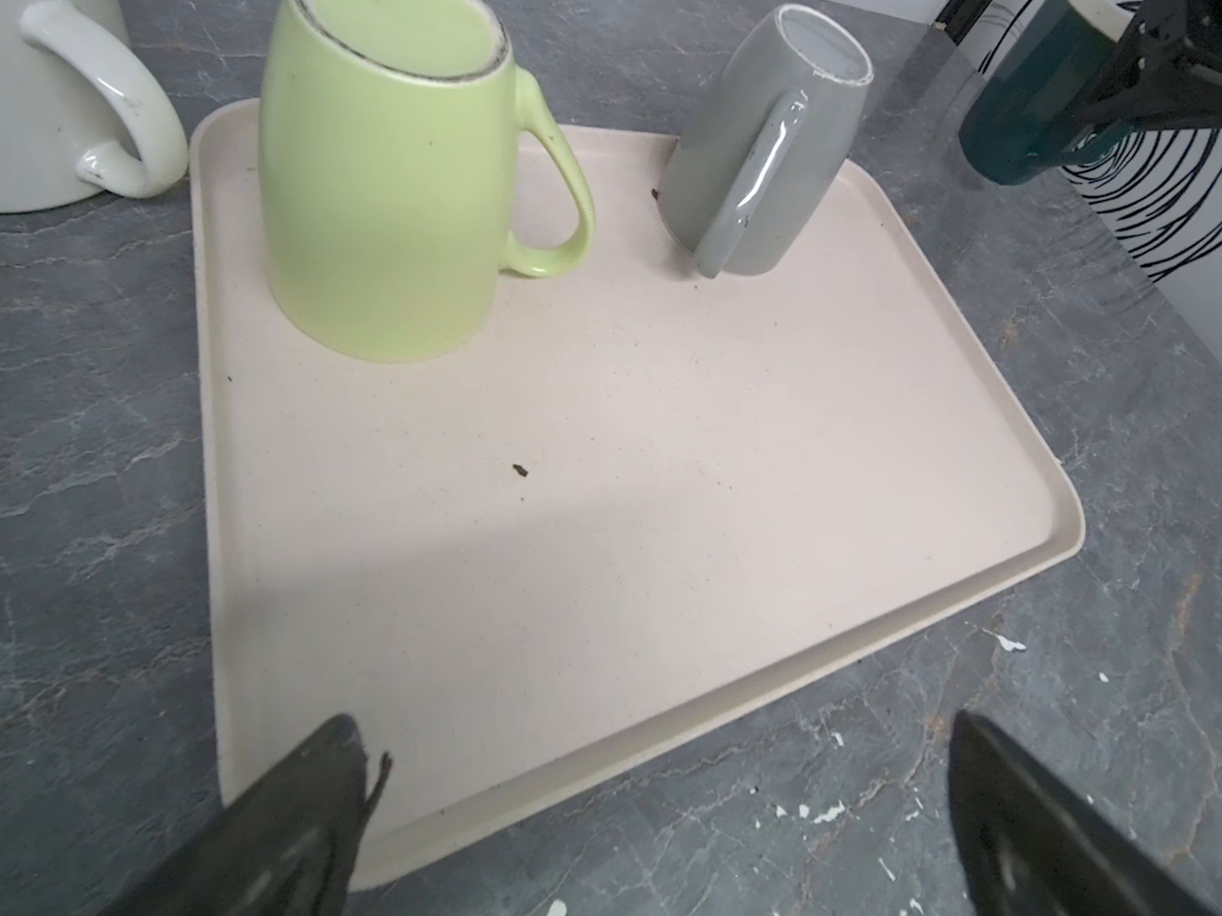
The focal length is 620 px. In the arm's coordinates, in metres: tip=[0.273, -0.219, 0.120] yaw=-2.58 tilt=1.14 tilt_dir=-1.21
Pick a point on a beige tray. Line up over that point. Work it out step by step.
Beige tray: at (793, 479)
Spot straight below the gripper: (509, 799)
Offset right in the picture ≈ 0.113 m
Offset up in the picture ≈ 0.117 m
Picture right, in the arm's axes = (cos(yaw), sin(yaw)) = (cos(-2.58), sin(-2.58)) = (-0.846, -0.533)
Picture up, in the arm's axes = (-sin(yaw), cos(yaw)) = (0.533, -0.846)
Move = offset right * picture right + offset up * picture up = 0.113 * (-0.846, -0.533) + 0.117 * (0.533, -0.846) = (-0.033, -0.159) m
New position = tip + move = (0.273, -0.219) + (-0.033, -0.159) = (0.240, -0.378) m
Length of the move = sqrt((-0.033)^2 + (-0.159)^2) = 0.162 m
Lined up to begin with (within 0.02 m)? 0.162 >= 0.02, so no
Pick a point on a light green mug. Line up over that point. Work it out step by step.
Light green mug: at (397, 111)
Spot straight below the gripper: (509, 799)
Offset right in the picture ≈ -0.069 m
Offset up in the picture ≈ 0.138 m
Picture right, in the arm's axes = (cos(yaw), sin(yaw)) = (cos(-2.58), sin(-2.58)) = (-0.846, -0.533)
Picture up, in the arm's axes = (-sin(yaw), cos(yaw)) = (0.533, -0.846)
Move = offset right * picture right + offset up * picture up = -0.069 * (-0.846, -0.533) + 0.138 * (0.533, -0.846) = (0.132, -0.080) m
New position = tip + move = (0.273, -0.219) + (0.132, -0.080) = (0.405, -0.299) m
Length of the move = sqrt(0.132^2 + (-0.080)^2) = 0.154 m
Lined up to begin with (within 0.02 m)? 0.154 >= 0.02, so no
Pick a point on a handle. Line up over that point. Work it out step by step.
Handle: at (56, 25)
Spot straight below the gripper: (509, 799)
Offset right in the picture ≈ -0.163 m
Offset up in the picture ≈ 0.163 m
Picture right, in the arm's axes = (cos(yaw), sin(yaw)) = (cos(-2.58), sin(-2.58)) = (-0.846, -0.533)
Picture up, in the arm's axes = (-sin(yaw), cos(yaw)) = (0.533, -0.846)
Move = offset right * picture right + offset up * picture up = -0.163 * (-0.846, -0.533) + 0.163 * (0.533, -0.846) = (0.225, -0.051) m
New position = tip + move = (0.273, -0.219) + (0.225, -0.051) = (0.498, -0.270) m
Length of the move = sqrt(0.225^2 + (-0.051)^2) = 0.231 m
Lined up to begin with (within 0.02 m)? 0.231 >= 0.02, so no
